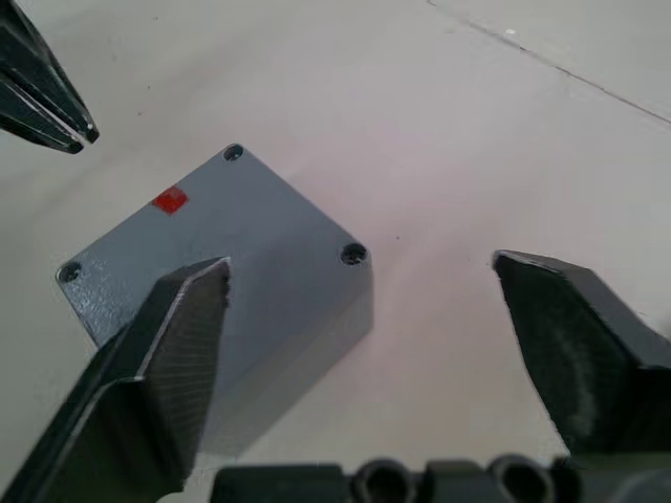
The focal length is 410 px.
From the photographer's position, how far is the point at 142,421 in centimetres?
6.2

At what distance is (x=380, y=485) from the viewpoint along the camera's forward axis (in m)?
0.06

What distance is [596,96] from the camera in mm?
215

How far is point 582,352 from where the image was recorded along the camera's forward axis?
6.8cm

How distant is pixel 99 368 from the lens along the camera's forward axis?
0.06 metres

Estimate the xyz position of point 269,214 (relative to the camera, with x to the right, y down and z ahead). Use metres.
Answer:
(-0.021, -0.011, 0.132)

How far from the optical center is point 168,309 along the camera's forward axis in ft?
0.23

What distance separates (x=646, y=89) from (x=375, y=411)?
217 mm

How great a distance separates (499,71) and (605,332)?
0.707 feet

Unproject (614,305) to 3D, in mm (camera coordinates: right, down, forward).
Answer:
(46, 9, 67)

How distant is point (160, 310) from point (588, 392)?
73 mm

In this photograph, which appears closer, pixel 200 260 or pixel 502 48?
pixel 200 260

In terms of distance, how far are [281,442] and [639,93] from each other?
0.796 ft

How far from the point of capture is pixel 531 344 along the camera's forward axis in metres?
0.08

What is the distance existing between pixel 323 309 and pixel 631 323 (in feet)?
0.23

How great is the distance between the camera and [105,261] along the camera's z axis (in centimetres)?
13.1

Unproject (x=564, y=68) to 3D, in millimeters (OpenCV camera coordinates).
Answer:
(130, -103, 232)

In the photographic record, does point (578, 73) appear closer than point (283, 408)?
No

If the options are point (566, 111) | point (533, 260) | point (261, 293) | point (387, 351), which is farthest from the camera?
point (566, 111)

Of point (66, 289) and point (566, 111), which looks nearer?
point (66, 289)

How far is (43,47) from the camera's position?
110mm

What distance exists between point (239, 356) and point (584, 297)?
8.0 cm

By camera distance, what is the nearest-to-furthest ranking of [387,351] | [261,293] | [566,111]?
[261,293]
[387,351]
[566,111]
